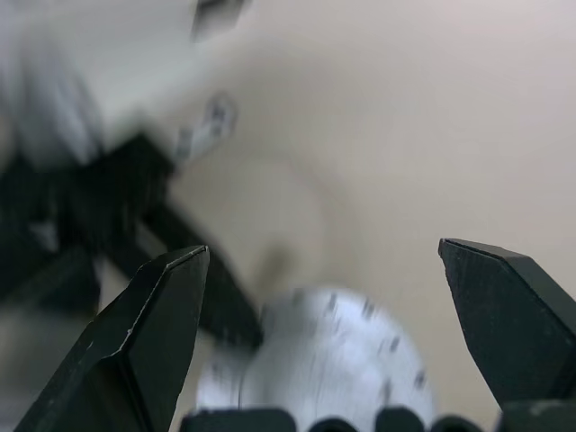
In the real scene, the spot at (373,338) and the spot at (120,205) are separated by 105mm, point to point.
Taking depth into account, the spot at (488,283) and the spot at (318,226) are 132mm apart.
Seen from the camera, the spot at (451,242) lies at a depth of 102mm.
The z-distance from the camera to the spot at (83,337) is 62mm.
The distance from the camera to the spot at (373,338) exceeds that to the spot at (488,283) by 57mm.
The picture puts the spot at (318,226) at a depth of 210mm.
